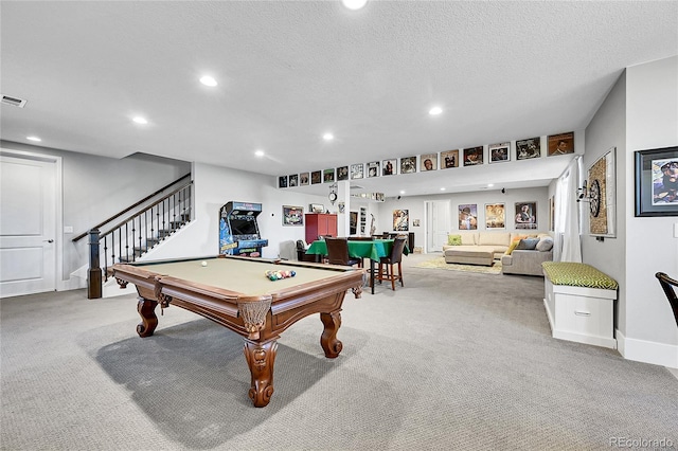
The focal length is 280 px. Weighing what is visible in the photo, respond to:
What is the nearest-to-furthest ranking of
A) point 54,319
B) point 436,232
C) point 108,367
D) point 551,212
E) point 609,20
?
point 609,20
point 108,367
point 54,319
point 551,212
point 436,232

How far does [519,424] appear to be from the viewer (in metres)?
1.56

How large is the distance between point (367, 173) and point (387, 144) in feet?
4.96

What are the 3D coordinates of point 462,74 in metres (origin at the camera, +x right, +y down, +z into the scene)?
(1.08, -1.32, 2.41)

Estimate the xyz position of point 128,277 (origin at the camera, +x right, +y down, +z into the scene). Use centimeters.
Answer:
(-196, 49, 256)

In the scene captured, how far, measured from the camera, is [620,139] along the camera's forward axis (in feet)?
8.05

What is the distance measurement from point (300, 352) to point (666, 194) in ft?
10.6

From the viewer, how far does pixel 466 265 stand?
7.97 meters

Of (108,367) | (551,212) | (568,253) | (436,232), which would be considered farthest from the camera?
(436,232)

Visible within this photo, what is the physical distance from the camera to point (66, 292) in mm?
4715

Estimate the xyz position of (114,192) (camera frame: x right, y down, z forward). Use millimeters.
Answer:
(-4473, -666, 5500)

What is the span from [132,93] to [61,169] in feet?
11.7

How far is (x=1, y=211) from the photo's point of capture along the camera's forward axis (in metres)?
4.40

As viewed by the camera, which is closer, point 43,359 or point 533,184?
point 43,359

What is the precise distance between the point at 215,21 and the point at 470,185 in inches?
321

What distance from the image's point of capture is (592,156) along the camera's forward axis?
11.1 feet

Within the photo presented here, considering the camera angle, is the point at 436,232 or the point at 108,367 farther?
the point at 436,232

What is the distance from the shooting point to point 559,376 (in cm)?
205

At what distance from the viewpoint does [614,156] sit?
2555 millimetres

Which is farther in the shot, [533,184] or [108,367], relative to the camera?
[533,184]

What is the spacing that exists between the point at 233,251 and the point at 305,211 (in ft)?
10.6

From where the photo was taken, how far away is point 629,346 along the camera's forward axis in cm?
230

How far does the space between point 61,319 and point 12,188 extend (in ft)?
9.46
